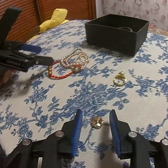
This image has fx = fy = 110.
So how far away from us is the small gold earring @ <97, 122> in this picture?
I'd estimate 0.135 meters.

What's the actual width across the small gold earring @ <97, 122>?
It's about 0.016 meters across.

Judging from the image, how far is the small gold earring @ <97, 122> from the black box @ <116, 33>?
0.173 meters or so.

